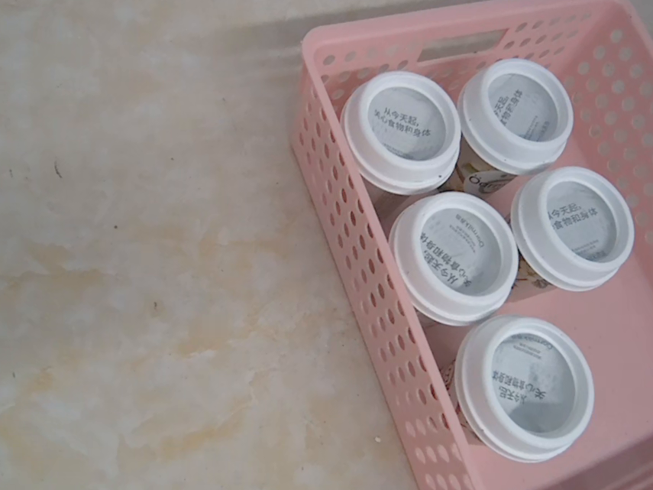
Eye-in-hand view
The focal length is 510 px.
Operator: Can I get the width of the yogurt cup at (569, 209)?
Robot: 7.0 cm
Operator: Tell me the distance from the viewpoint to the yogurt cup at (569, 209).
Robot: 29.8 cm
